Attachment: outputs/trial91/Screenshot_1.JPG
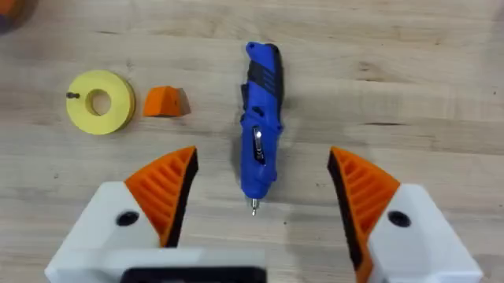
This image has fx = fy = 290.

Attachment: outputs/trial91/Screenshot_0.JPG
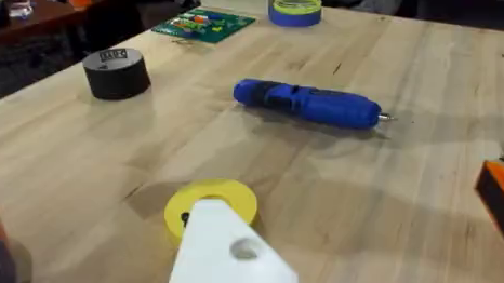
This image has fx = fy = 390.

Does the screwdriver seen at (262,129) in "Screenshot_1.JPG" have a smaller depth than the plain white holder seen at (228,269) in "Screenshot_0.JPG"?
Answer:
No.
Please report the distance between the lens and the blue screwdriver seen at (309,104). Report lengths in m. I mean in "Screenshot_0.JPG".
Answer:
0.522 meters.
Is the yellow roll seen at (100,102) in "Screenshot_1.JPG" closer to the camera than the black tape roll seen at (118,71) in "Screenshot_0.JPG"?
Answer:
Yes.
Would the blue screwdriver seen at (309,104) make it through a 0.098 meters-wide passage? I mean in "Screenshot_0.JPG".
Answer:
Yes.
